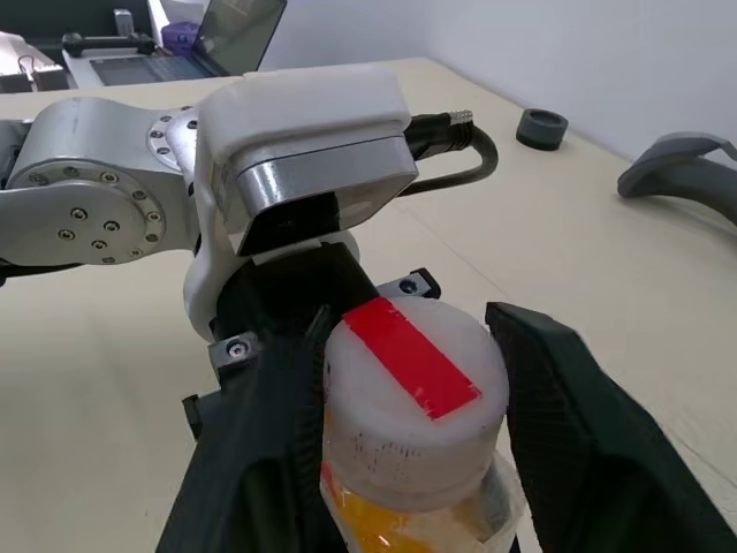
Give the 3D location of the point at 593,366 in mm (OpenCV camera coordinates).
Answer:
(36, 14, 69)

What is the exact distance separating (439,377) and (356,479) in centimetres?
2.7

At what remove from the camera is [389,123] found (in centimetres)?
9.5

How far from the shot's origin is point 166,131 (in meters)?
0.175

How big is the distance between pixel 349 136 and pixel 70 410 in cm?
25.4

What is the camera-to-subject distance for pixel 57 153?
0.151 m

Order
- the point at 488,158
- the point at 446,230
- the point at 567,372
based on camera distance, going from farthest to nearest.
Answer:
1. the point at 446,230
2. the point at 488,158
3. the point at 567,372

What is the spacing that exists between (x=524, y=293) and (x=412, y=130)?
0.965 feet

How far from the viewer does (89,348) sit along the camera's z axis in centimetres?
28.8

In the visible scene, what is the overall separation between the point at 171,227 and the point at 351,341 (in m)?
0.118

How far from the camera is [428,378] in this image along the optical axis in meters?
0.087

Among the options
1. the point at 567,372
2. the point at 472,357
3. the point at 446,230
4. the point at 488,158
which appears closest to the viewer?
the point at 567,372

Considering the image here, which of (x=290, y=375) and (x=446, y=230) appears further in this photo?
(x=446, y=230)

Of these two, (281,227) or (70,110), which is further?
(70,110)

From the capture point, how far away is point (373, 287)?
5.53 inches

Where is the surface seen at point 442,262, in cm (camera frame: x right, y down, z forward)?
(7.1, -1.2, 39.5)

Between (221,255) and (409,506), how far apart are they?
0.083 meters

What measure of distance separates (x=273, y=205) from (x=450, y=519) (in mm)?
73

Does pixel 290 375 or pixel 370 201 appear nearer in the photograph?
pixel 290 375

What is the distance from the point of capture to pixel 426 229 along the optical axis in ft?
1.398

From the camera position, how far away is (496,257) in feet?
1.336

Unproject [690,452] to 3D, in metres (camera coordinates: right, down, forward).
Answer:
(0.208, 0.111, 0.281)

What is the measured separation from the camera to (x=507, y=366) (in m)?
0.082
